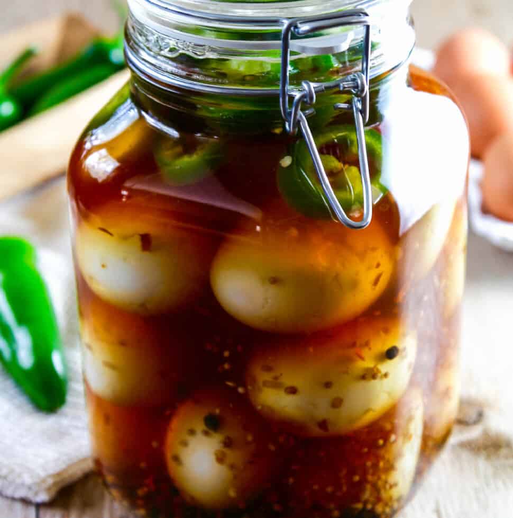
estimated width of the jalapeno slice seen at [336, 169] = 3cm
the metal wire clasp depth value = 37cm
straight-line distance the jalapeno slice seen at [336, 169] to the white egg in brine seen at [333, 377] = 6cm
